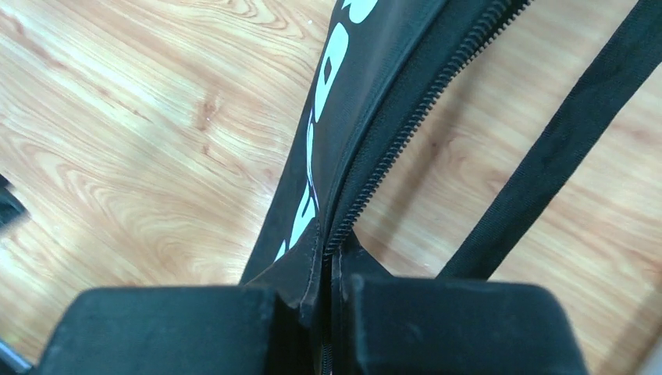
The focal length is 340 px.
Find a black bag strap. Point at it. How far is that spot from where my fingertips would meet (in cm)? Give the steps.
Where the fingertips would meet: at (314, 226), depth ≈ 14.9 cm
Black bag strap: at (628, 58), depth ≈ 24.4 cm
Ahead = object depth - fingertip depth = 24.4 - 14.9 = 9.5 cm
Right of the fingertips ≈ 22.7 cm
Down from the fingertips ≈ -11.1 cm
Total distance = sqrt(ahead^2 + right^2 + down^2) = sqrt(9.5^2 + 22.7^2 + (-11.1)^2) = 27.0 cm
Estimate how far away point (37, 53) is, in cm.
31.4
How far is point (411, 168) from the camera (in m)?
0.266
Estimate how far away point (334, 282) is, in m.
0.080
